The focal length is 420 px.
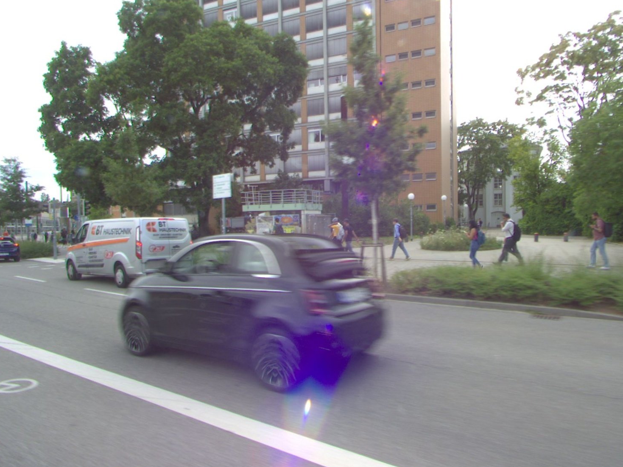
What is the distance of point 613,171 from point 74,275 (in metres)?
17.7

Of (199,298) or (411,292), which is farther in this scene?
(411,292)

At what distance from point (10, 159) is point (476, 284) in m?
34.2

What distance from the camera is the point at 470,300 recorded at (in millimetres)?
8738

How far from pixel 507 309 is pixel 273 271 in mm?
5557

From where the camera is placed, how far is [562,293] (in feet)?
24.9

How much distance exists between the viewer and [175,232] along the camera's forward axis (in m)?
12.3

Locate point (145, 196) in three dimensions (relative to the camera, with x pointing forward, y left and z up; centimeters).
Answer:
(1797, 688, 148)

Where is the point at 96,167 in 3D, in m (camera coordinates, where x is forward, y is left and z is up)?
(31.37, 15.46, 4.62)

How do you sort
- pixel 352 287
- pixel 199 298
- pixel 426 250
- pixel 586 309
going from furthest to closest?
pixel 426 250 → pixel 586 309 → pixel 199 298 → pixel 352 287

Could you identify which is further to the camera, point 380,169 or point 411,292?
point 380,169

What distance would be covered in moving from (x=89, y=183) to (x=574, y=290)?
32.4 m

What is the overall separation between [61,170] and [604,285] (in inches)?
1342

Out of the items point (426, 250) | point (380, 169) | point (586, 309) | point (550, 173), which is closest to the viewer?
point (586, 309)

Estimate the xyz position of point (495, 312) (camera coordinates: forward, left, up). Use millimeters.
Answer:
(7744, -3544, -1468)

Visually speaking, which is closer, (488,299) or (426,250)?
(488,299)

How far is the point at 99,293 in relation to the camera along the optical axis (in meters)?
11.1

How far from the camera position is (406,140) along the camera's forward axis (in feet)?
33.4

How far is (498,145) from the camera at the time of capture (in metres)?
67.2

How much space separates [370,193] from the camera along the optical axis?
421 inches

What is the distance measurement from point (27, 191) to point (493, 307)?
111ft

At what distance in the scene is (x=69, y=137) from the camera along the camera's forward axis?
33286 millimetres

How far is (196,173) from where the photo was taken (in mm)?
30606
